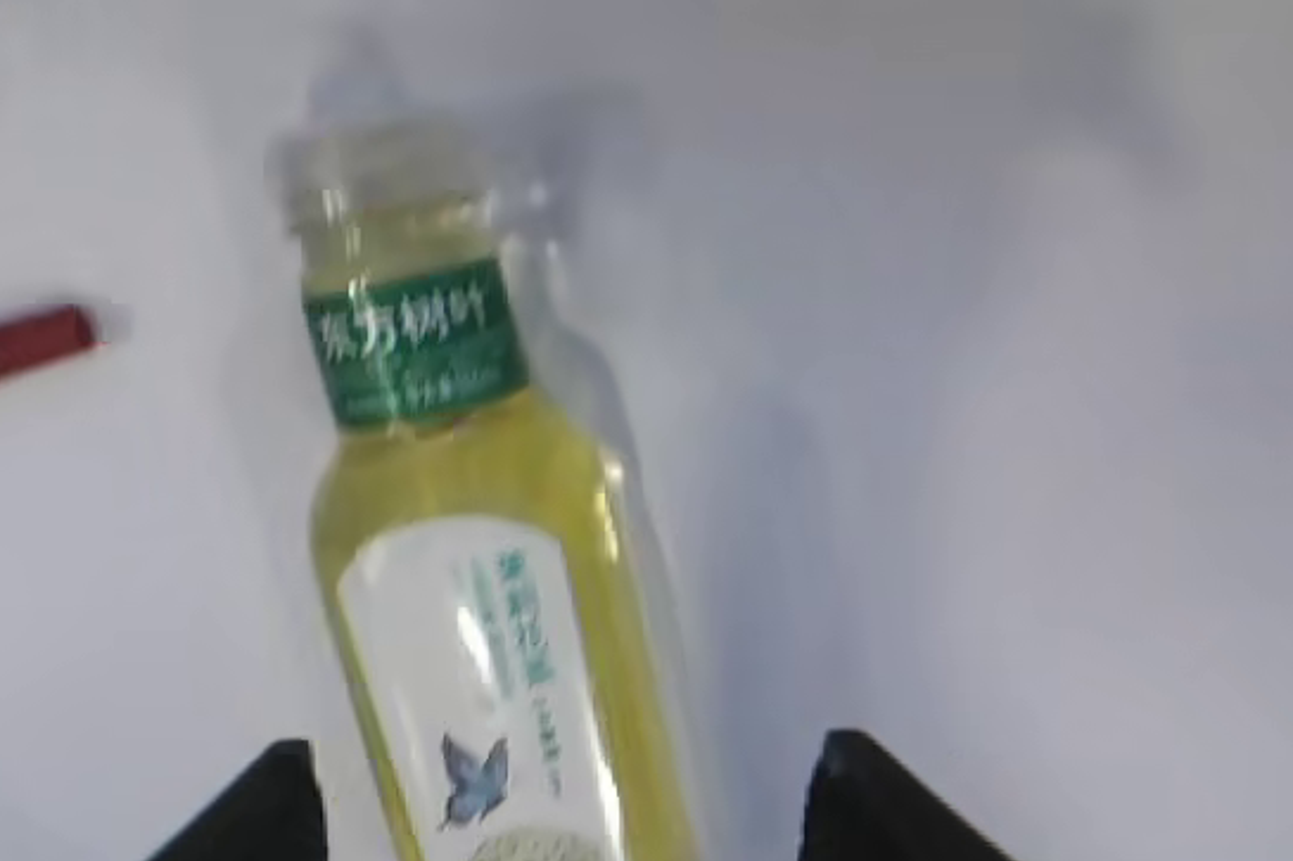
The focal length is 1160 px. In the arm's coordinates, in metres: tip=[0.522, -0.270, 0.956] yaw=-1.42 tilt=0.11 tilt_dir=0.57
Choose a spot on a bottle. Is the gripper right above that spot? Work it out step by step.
Bottle: at (492, 615)
Spot straight below the gripper: (573, 472)
Offset right in the picture ≈ -0.016 m
Offset up in the picture ≈ -0.023 m
Picture right, in the arm's axes = (cos(yaw), sin(yaw)) = (cos(-1.42), sin(-1.42)) = (0.150, -0.989)
Picture up, in the arm's axes = (-sin(yaw), cos(yaw)) = (0.989, 0.150)
Move = offset right × picture right + offset up × picture up = -0.016 × (0.150, -0.989) + (-0.023) × (0.989, 0.150) = (-0.025, 0.012) m
Goal = tip + move = (0.522, -0.270) + (-0.025, 0.012) = (0.497, -0.258) m
Distance to move = √((-0.025)² + 0.012²) = 0.028 m
Lined up (within 0.02 m)? 0.028 ≥ 0.02, so no
